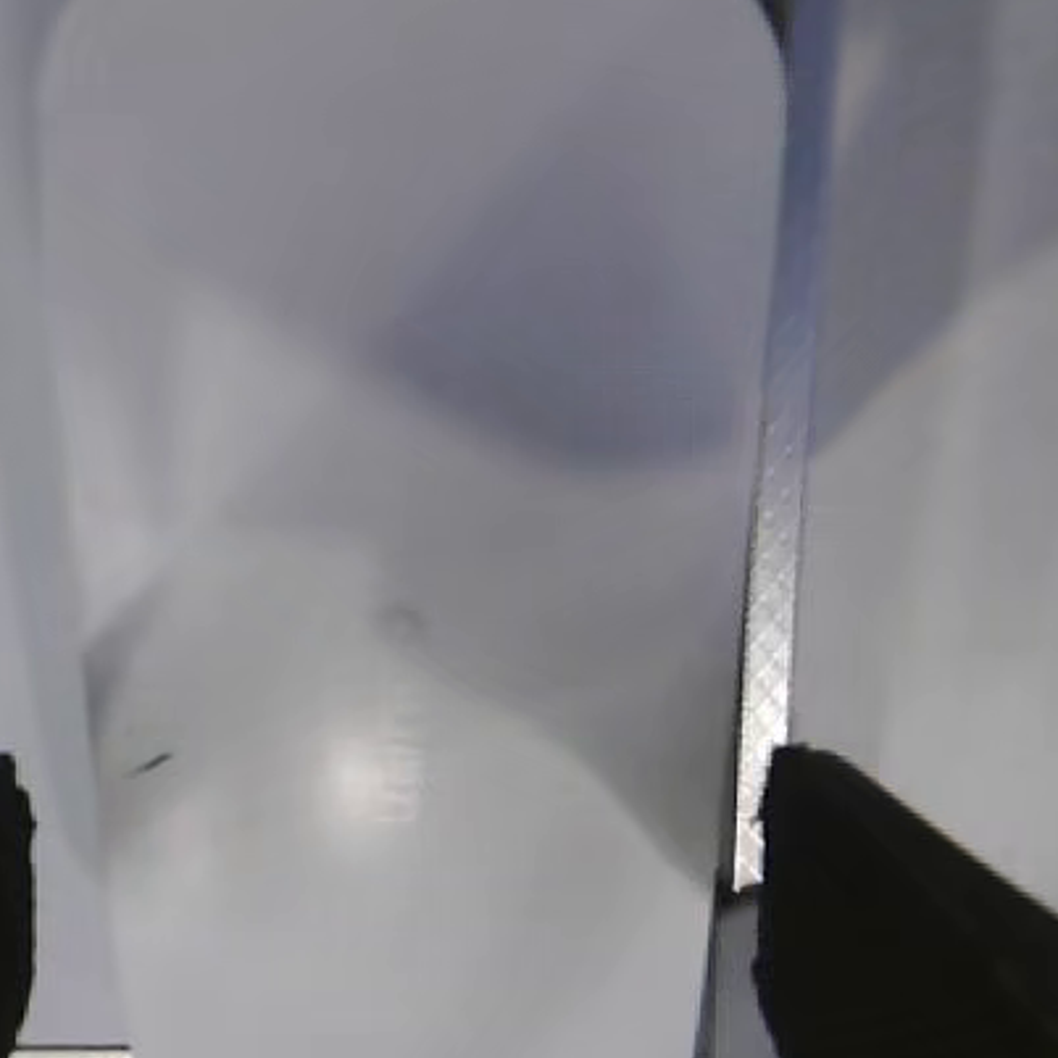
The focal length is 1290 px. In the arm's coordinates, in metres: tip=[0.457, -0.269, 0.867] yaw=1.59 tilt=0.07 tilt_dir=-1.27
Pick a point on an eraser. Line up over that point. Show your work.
Eraser: pixel (396, 506)
Spot straight below the gripper: (396, 741)
Offset right in the picture ≈ -0.001 m
Offset up in the picture ≈ 0.026 m
Picture right, in the arm's axes = (cos(yaw), sin(yaw)) = (cos(1.59), sin(1.59)) = (-0.019, 1.000)
Picture up, in the arm's axes = (-sin(yaw), cos(yaw)) = (-1.000, -0.019)
Move = offset right × picture right + offset up × picture up = -0.001 × (-0.019, 1.000) + 0.026 × (-1.000, -0.019) = (-0.026, -0.001) m
New position = tip + move = (0.457, -0.269) + (-0.026, -0.001) = (0.431, -0.270) m
Distance to move = √((-0.026)² + (-0.001)²) = 0.026 m
Lined up already (within 0.02 m)? 0.026 ≥ 0.02, so no
